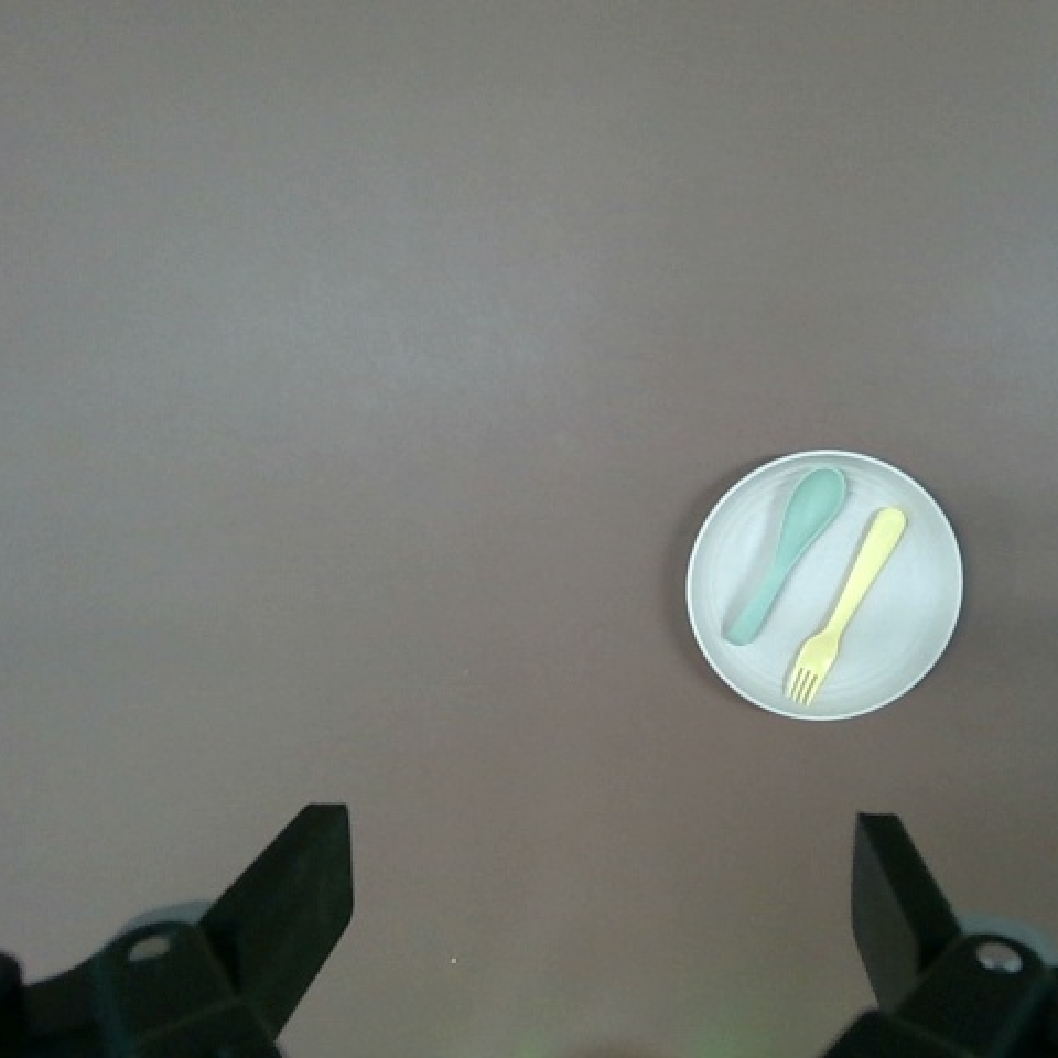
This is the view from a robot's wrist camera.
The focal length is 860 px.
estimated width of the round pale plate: 19.9 cm
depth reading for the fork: 63.7 cm
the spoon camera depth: 61.7 cm
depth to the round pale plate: 64.1 cm
